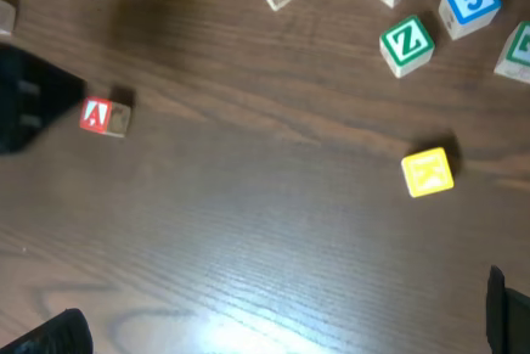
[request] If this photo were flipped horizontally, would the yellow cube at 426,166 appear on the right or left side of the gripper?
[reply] left
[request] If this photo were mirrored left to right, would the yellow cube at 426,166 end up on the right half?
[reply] no
